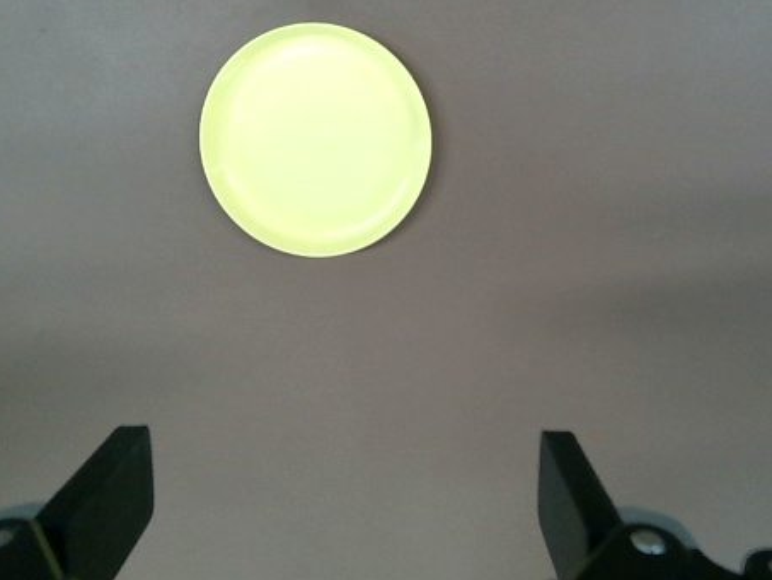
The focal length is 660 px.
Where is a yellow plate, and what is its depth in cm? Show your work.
Position in the image: (314, 128)
Endpoints: (315, 23), (315, 256)
Size in pixels = 256 - 23 = 233 px
True size ≈ 18.8 cm
Distance from the camera = focal length × true size / size in pixels = 660 × 18.8 / 233 = 53.3 cm
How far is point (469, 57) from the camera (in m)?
0.525
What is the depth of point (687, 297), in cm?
54.7
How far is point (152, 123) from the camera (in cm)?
55.0
